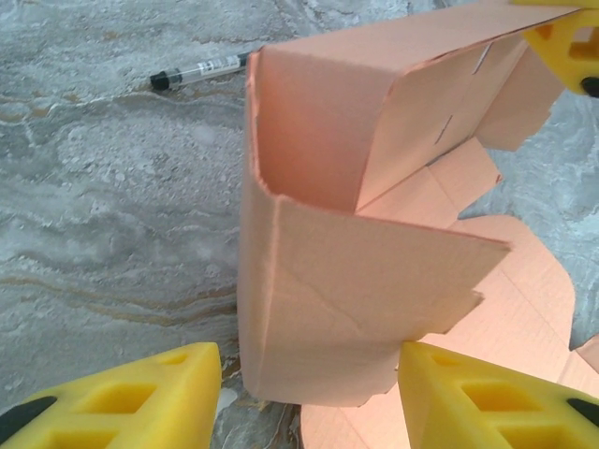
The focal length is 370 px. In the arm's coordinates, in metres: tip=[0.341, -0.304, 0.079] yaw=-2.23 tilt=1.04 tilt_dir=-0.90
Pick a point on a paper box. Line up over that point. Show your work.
Paper box: at (346, 281)
Spot straight below the gripper: (305, 364)
Gap right in the image ≈ -0.004 m
Gap up in the image ≈ 0.011 m
Image right, in the arm's axes = (cos(yaw), sin(yaw)) = (cos(-2.23), sin(-2.23)) = (-0.612, -0.790)
Image up, in the arm's axes = (-sin(yaw), cos(yaw)) = (0.790, -0.612)
Move = gap right × image right + gap up × image up = -0.004 × (-0.612, -0.790) + 0.011 × (0.790, -0.612) = (0.011, -0.004) m
New position = tip + move = (0.341, -0.304) + (0.011, -0.004) = (0.352, -0.308) m
Length of the move = √(0.011² + (-0.004)²) = 0.012 m
Already lined up (within 0.02 m)? 0.012 < 0.02, so yes
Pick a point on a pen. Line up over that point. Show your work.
Pen: at (201, 68)
Spot straight below the gripper: (305, 364)
Gap right in the image ≈ -0.044 m
Gap up in the image ≈ 0.157 m
Image right, in the arm's axes = (cos(yaw), sin(yaw)) = (cos(-2.23), sin(-2.23)) = (-0.612, -0.790)
Image up, in the arm's axes = (-sin(yaw), cos(yaw)) = (0.790, -0.612)
Move = gap right × image right + gap up × image up = -0.044 × (-0.612, -0.790) + 0.157 × (0.790, -0.612) = (0.151, -0.061) m
New position = tip + move = (0.341, -0.304) + (0.151, -0.061) = (0.492, -0.365) m
Length of the move = √(0.151² + (-0.061)²) = 0.163 m
Already lined up (within 0.02 m)? 0.163 ≥ 0.02, so no
